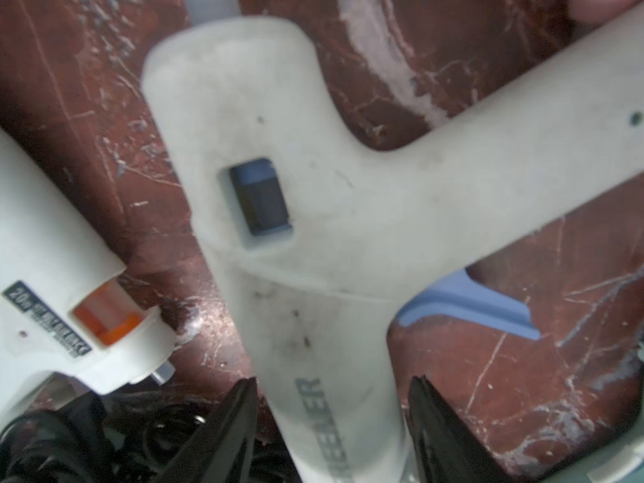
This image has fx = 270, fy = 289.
the orange-trigger gun near x=36, y=292 z-depth ... 9 centimetres
the white glue gun near x=327, y=233 distance from viewpoint ... 6 centimetres
more distant of pixel x=498, y=263 / pixel x=502, y=75 ... Pixel x=498, y=263
pixel x=467, y=366 distance from viewpoint ... 12 centimetres
depth to pixel x=359, y=307 ... 6 centimetres
pixel x=359, y=307–pixel x=166, y=235 distance ... 8 centimetres
